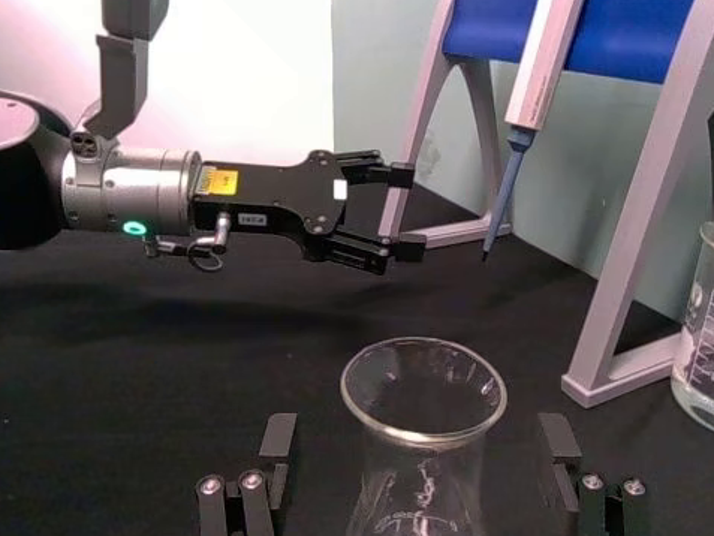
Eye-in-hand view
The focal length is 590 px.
In this photo, of the point at (89,442) and the point at (460,116), the more distant one is the point at (460,116).
The point at (89,442) and the point at (180,524) sit about 0.091 m from each other.
The z-distance from the camera to the point at (36,21) is 0.896 m.
Between the point at (277,280) and the point at (180,524), the greater distance from the camera belongs to the point at (277,280).
Along the camera's viewing axis, the point at (614,360) is 0.406 m out.
The point at (36,21) and the point at (277,280) sit about 0.657 m from each other.
From where the picture was taken, the point at (210,520) is about 0.132 m away.
